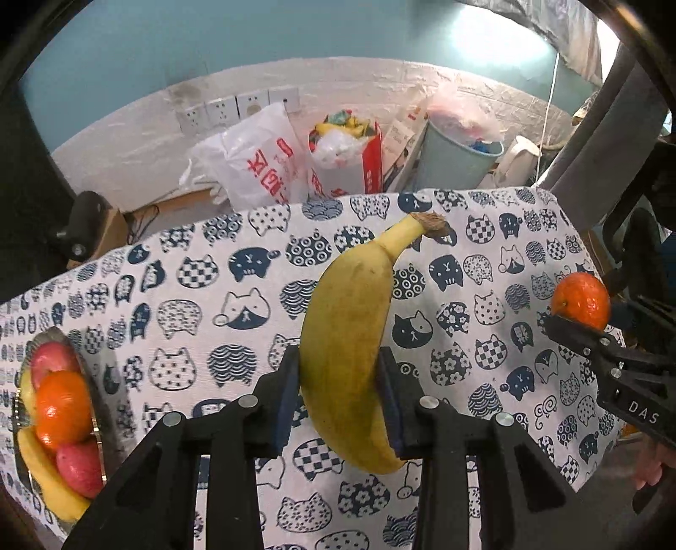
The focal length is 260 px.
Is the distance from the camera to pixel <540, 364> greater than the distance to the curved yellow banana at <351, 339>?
Yep
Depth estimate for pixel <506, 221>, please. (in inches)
10.4 in
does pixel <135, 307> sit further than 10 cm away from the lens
Yep
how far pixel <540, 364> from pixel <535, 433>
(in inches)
3.0 in
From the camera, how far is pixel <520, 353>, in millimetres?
216 mm
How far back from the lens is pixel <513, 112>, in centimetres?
65.1 cm
